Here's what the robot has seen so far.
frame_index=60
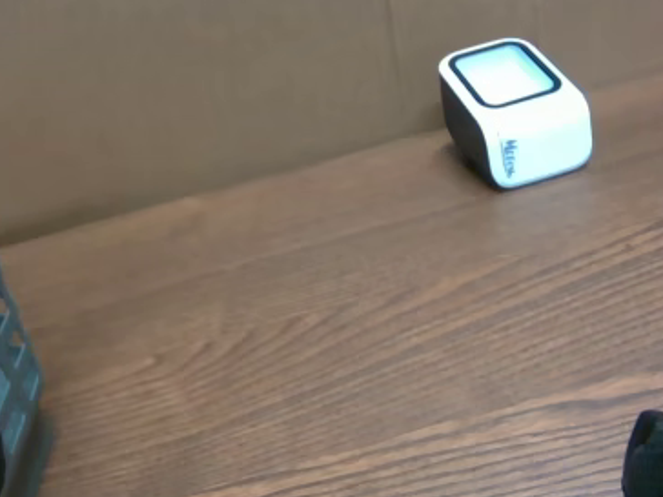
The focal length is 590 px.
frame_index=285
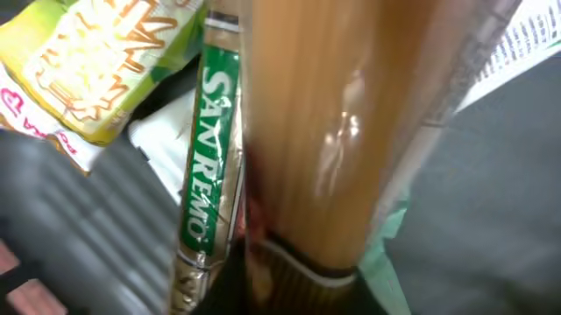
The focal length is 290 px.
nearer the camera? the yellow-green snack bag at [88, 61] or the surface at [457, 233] yellow-green snack bag at [88, 61]
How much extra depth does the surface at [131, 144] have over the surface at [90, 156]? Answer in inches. 1.8
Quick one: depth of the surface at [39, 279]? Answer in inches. 6.1
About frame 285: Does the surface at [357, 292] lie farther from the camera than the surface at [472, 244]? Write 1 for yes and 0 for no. 0
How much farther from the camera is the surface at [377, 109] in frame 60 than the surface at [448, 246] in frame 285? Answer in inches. 19.5
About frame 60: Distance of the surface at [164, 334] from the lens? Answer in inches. 16.4
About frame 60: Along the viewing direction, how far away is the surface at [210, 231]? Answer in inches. 21.0
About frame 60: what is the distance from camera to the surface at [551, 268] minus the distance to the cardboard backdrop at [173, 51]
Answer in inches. -6.8
